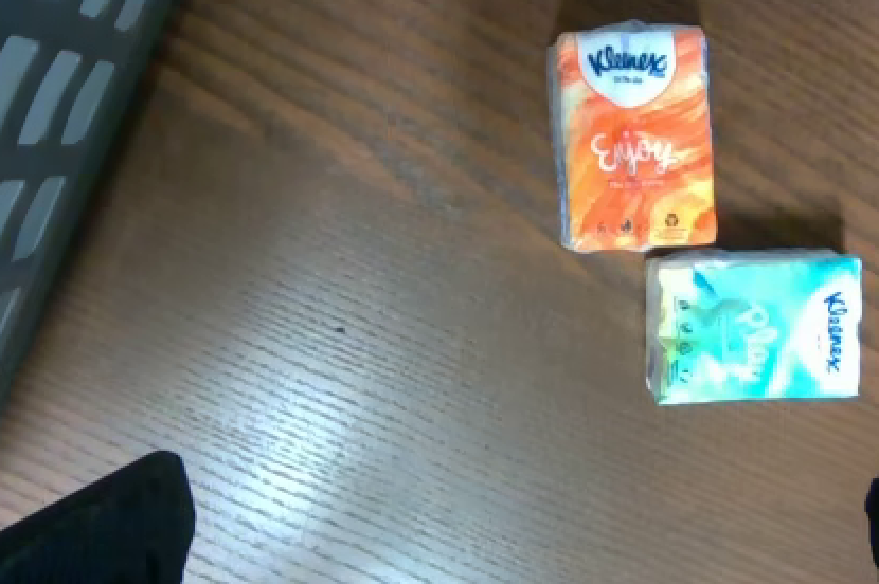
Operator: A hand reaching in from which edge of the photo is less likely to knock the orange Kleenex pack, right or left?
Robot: Left
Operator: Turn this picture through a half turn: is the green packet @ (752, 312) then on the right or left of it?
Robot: Left
